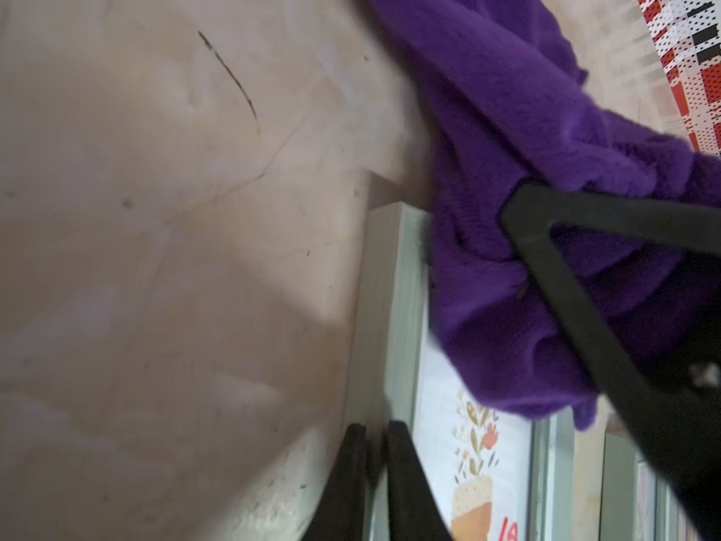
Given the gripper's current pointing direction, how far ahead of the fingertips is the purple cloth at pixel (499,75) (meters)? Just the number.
0.051

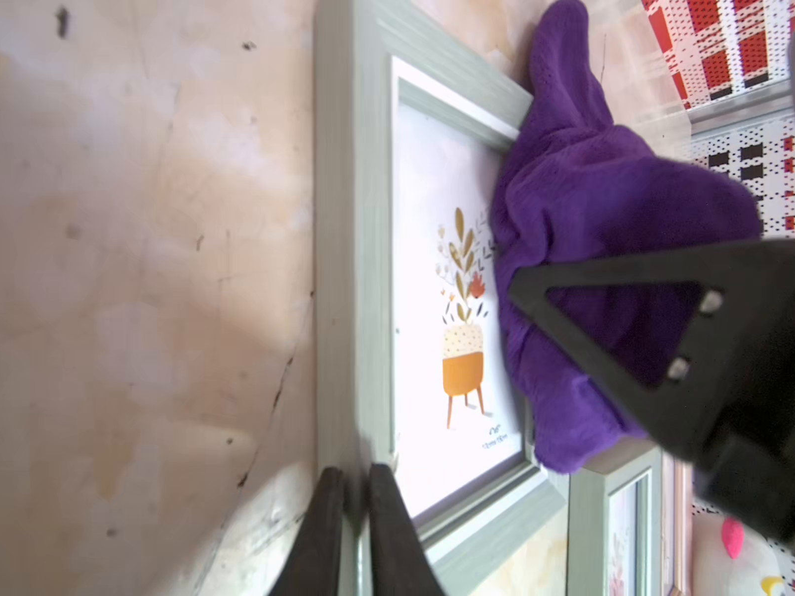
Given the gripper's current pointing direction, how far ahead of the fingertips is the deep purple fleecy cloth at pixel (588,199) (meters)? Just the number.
0.068

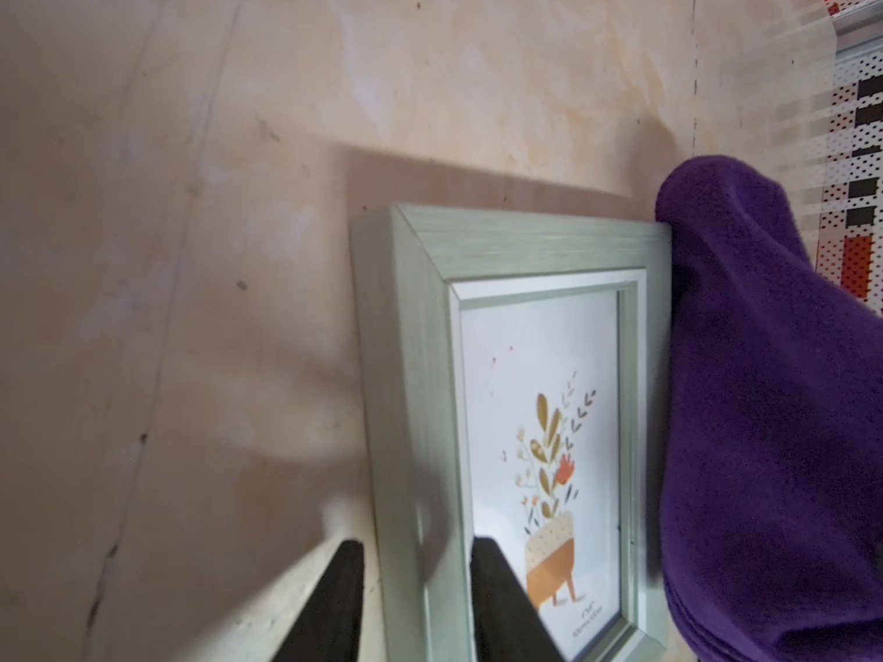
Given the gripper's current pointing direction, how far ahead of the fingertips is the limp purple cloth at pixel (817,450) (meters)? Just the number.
0.042

